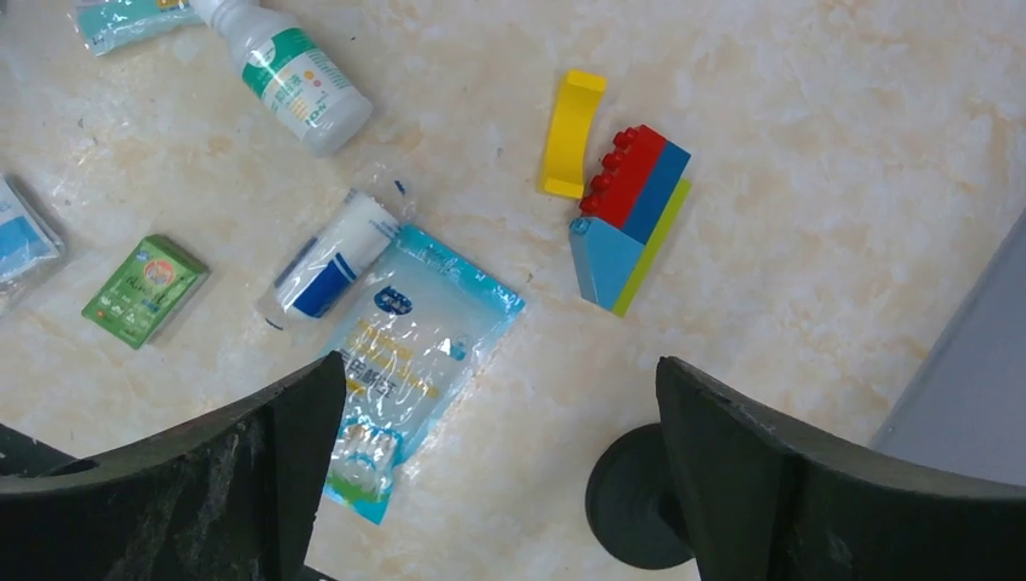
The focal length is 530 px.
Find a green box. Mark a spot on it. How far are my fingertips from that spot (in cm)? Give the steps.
Where the fingertips would meet: pixel (499, 366), depth ≈ 14.9 cm
Green box: pixel (151, 285), depth ≈ 29.5 cm
Forward = object depth − fingertip depth = 29.5 − 14.9 = 14.6 cm
Right of the fingertips ≈ -20.2 cm
Down from the fingertips ≈ -2.6 cm
Total distance = √(forward² + right² + down²) = √(14.6² + (-20.2)² + (-2.6)²) = 25.1 cm
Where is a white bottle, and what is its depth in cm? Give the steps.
Pixel: (293, 78)
Edge pixels: (251, 87), (308, 36)
Span in the image = √((308 − 251)² + (87 − 36)²) = 76 px
True span ≈ 4.0 cm
Depth = focal length × true span / span in the image = 530 × 4.0 / 76 = 27.9 cm
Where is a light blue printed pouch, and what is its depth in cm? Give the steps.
Pixel: (432, 314)
Edge pixels: (333, 334), (444, 409)
Span in the image = √((444 − 333)² + (409 − 334)²) = 134 px
True span ≈ 8.7 cm
Depth = focal length × true span / span in the image = 530 × 8.7 / 134 = 34.4 cm
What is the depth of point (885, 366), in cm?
41.5
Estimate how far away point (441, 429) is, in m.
0.35
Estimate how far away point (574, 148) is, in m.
0.34
